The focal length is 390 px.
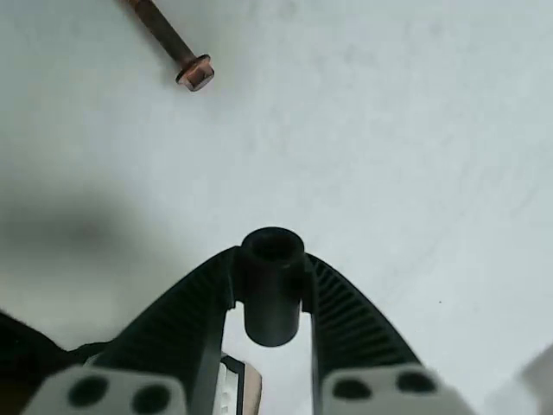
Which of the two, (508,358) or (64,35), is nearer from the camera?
(64,35)

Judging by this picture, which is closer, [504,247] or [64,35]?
[64,35]

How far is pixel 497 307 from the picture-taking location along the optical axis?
0.250 metres

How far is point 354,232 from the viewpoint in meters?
0.231

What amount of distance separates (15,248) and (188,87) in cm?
13.9

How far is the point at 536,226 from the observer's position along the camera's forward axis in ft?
0.770

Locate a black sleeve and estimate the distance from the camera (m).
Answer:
(272,295), 0.123 m

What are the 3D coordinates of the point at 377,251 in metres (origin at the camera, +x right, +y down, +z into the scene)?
(0.056, 0.026, 0.235)

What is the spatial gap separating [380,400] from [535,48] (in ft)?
0.701

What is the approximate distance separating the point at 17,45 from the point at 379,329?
0.218 m

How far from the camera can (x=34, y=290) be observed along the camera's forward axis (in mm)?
233

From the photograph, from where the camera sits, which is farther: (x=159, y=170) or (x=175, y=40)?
(x=159, y=170)

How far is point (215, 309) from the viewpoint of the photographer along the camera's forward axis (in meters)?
0.105

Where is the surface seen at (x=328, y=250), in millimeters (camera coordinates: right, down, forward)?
(26, 26, 234)

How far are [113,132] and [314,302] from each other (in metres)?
0.157

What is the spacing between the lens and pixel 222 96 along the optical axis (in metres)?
0.207

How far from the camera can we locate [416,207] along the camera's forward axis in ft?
0.750

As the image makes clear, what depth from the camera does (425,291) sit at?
0.803 ft
